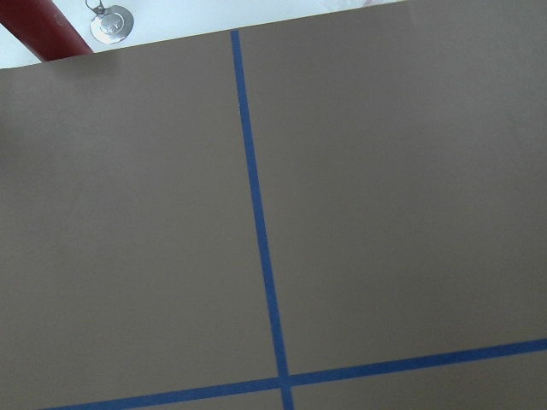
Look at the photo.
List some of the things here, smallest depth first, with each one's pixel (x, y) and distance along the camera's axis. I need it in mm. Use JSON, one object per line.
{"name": "red pole", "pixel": [39, 25], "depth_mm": 461}
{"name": "round metal disc", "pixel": [113, 26], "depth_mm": 613}

